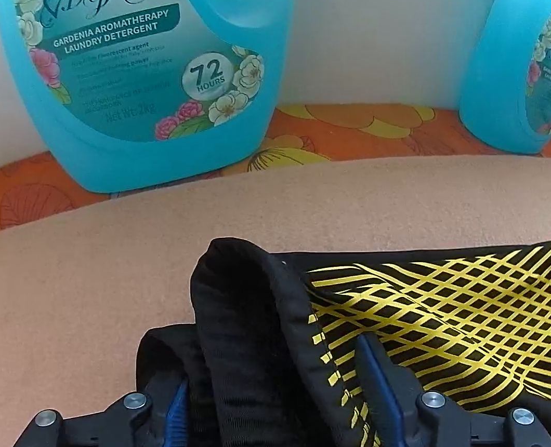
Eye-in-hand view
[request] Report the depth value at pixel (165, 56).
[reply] 5.1 inches
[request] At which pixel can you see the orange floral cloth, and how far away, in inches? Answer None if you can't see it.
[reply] (342, 133), 9.2 inches
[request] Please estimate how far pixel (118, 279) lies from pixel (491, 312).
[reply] 7.2 inches
